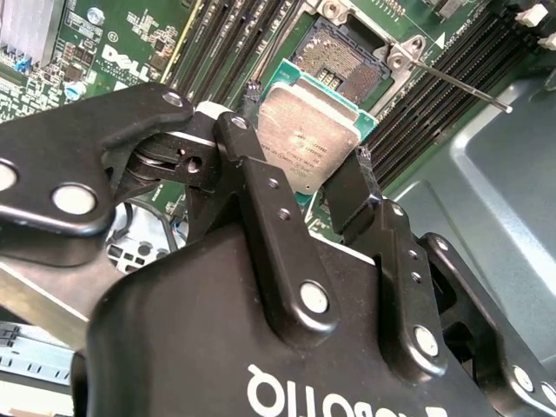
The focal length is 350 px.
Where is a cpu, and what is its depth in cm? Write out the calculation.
Position in the image: (308, 134)
Edges: (260, 104), (343, 160)
Size in the image = √((343 − 260)² + (160 − 104)²) = 100 px
Real size ≈ 4.3 cm
Distance from the camera = focal length × real size / size in the image = 350 × 4.3 / 100 = 15.1 cm
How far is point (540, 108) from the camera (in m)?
0.183
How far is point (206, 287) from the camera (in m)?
0.065
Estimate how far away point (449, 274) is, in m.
0.113
